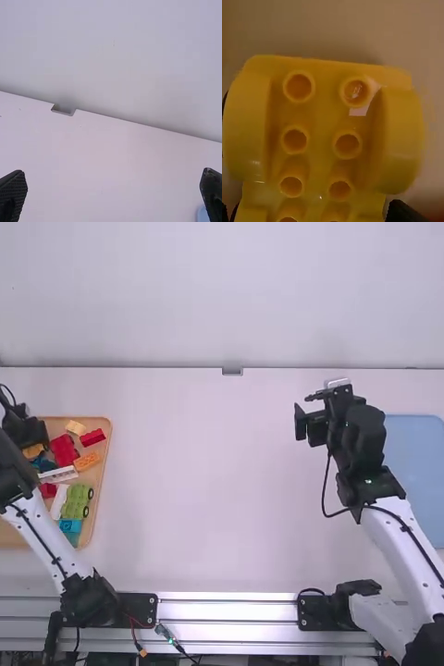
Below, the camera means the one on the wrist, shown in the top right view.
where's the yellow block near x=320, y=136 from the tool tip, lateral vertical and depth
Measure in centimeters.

right: 0.4 centimetres, up: 4.1 centimetres, back: 0.9 centimetres

